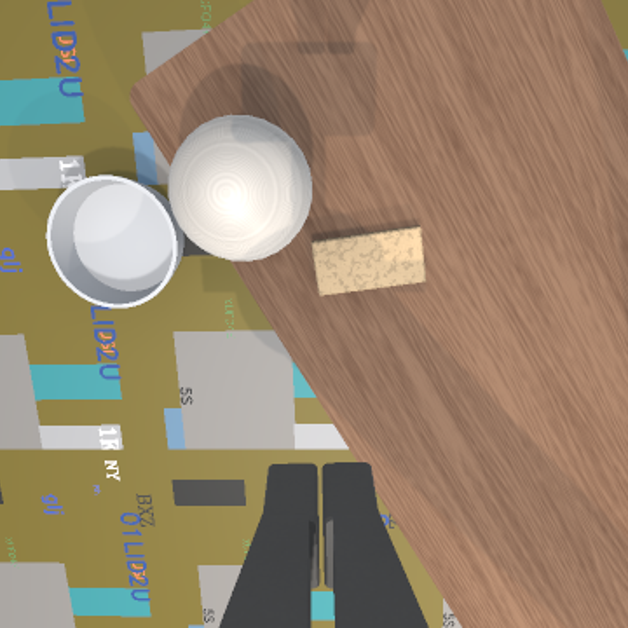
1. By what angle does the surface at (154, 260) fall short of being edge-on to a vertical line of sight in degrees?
90 deg
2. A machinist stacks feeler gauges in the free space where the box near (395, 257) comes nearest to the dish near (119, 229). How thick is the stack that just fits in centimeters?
7 centimetres
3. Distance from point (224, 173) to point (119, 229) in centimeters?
10 centimetres
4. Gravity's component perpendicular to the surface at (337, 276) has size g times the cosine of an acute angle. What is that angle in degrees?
0 deg
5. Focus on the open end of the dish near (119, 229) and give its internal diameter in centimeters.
6 centimetres
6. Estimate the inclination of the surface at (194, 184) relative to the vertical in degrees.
63 deg
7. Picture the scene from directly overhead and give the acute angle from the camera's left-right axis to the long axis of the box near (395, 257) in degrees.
9 deg
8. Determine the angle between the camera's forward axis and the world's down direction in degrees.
15 deg
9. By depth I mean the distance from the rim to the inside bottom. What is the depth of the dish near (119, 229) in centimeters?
2 centimetres
